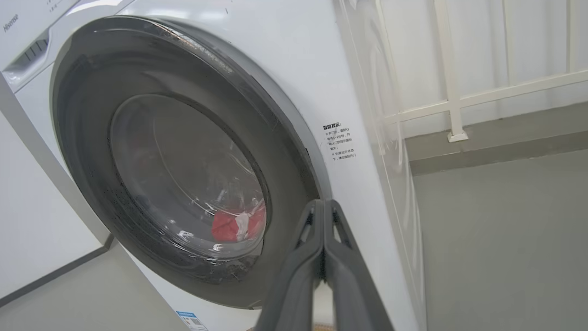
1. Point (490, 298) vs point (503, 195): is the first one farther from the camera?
Nope
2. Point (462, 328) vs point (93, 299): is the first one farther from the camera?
Nope
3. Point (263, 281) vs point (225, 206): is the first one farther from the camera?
Nope
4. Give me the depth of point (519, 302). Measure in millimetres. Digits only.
507
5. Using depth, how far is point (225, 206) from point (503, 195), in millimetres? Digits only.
873
